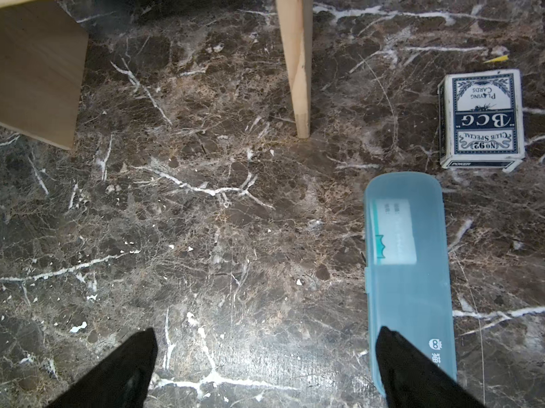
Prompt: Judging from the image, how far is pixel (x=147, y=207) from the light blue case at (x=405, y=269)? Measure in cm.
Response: About 33.6 centimeters.

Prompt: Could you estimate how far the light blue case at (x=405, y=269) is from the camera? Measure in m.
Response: About 0.239 meters.

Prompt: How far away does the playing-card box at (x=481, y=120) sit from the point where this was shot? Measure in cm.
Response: About 24.9 centimeters.

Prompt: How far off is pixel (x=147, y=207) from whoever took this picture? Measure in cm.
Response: About 32.7 centimeters.

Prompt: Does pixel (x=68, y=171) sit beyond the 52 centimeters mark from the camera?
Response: No.

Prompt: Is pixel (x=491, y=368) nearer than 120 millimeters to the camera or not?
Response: No.

